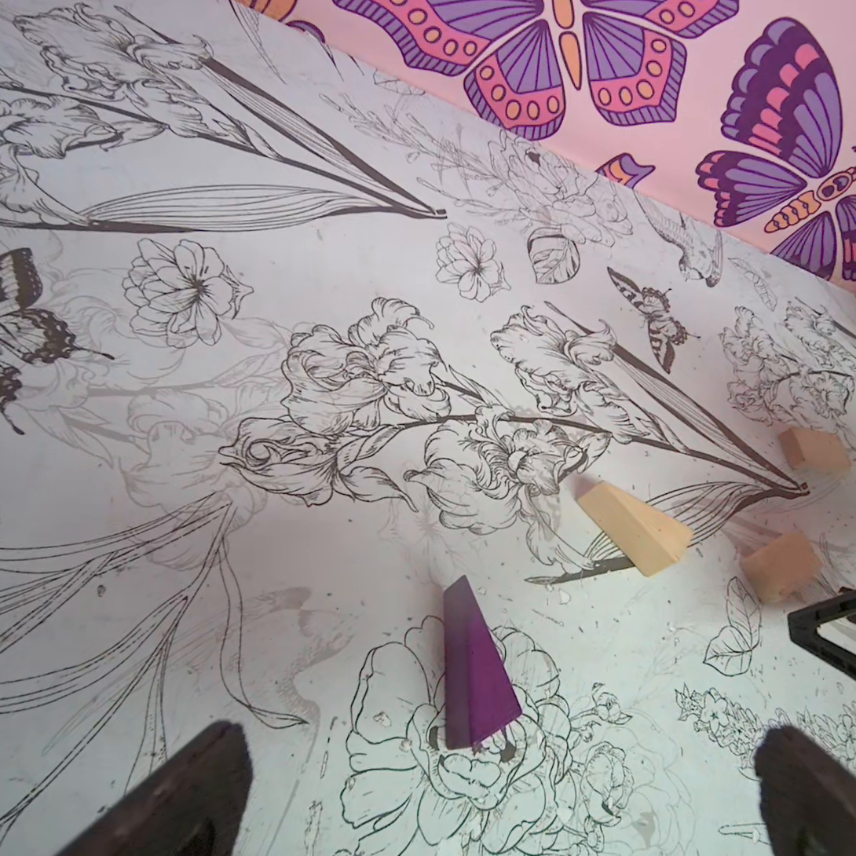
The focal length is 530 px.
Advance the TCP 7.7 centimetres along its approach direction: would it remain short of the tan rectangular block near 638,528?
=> Yep
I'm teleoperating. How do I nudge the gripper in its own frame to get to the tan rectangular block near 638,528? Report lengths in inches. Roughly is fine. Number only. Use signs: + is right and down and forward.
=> (3, 3, 7)
